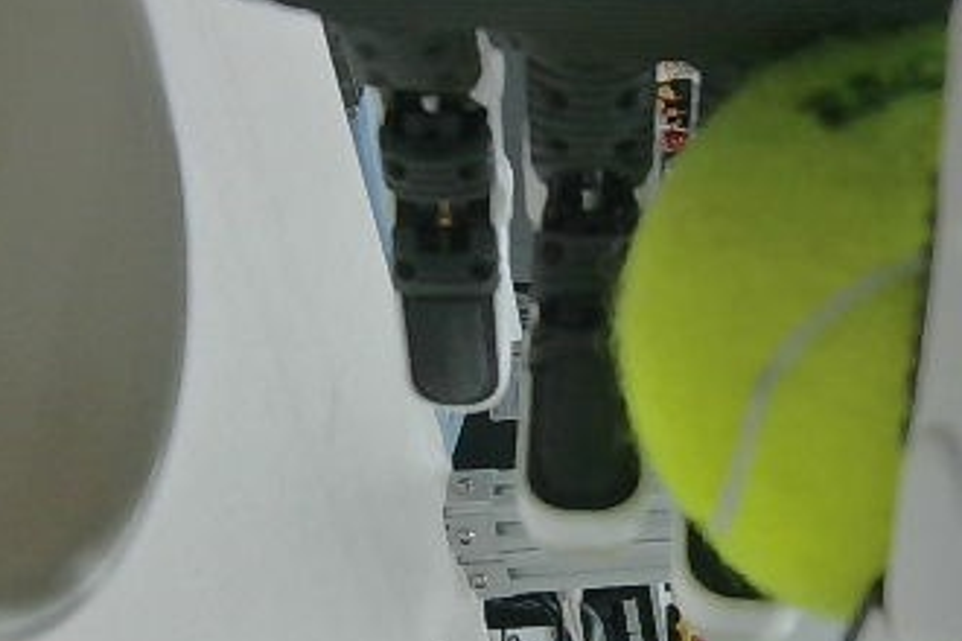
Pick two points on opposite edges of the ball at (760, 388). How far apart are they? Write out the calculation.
Physical span ≈ 4.1 cm
Opposite edges: (738, 573), (801, 55)
Span in pixels = sqrt((801 - 738)^2 + (573 - 55)^2) = 522 px
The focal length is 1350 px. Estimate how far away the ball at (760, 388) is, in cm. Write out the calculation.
Distance = focal length * physical span / span in pixels = 1350 * 4.1 / 522 = 10.6 cm
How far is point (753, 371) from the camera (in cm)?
10.0
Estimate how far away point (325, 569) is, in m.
0.500
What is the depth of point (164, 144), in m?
0.171
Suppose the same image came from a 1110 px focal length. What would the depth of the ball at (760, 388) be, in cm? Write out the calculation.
Distance = focal length * physical span / span in pixels = 1110 * 4.1 / 522 = 8.7 cm
